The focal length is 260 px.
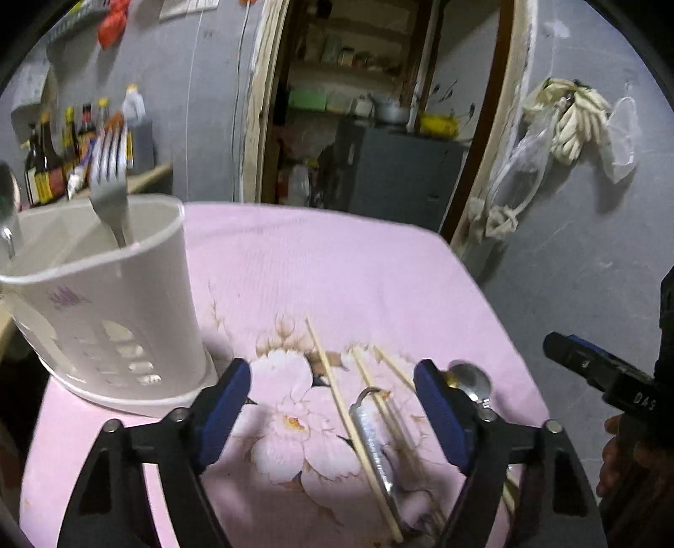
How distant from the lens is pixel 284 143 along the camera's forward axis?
143.7 centimetres

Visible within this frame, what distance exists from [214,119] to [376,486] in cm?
74.2

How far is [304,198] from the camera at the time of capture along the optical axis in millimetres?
1545

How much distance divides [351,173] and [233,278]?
94.1cm

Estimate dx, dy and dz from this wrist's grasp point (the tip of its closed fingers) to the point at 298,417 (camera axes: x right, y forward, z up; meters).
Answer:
(-0.022, 0.028, -0.048)

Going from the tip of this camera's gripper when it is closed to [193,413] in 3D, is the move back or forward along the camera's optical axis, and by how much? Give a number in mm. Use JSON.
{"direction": "back", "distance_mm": 61}

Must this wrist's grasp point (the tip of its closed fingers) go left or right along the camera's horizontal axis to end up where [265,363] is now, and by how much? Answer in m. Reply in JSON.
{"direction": "left", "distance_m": 0.050}

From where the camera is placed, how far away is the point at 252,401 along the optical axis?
164 mm

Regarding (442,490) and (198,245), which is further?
(198,245)

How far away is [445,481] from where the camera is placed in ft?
0.42

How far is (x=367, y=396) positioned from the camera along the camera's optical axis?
0.18 meters

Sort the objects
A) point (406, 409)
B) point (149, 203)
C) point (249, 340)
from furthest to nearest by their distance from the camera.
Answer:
1. point (249, 340)
2. point (406, 409)
3. point (149, 203)

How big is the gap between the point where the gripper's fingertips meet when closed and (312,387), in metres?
0.06

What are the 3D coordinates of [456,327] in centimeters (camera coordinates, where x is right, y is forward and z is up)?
(13.5, 25.9, -3.7)

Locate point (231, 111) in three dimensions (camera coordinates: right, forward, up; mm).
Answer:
(-251, 490, 451)

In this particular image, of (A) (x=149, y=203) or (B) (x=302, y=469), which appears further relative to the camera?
(B) (x=302, y=469)

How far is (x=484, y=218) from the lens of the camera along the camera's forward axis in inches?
25.06

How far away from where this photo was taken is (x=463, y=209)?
0.78 m

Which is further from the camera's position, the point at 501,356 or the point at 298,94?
the point at 298,94

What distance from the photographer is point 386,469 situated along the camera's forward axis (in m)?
0.14

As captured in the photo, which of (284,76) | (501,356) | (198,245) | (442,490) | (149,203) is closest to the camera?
(149,203)

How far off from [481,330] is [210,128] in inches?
28.02

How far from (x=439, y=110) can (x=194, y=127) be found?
110.1 centimetres

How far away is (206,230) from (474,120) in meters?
1.22

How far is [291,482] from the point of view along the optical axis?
0.12 meters

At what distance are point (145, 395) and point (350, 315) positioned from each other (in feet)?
0.60

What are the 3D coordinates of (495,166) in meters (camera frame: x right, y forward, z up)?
(0.506, 0.617, 0.395)
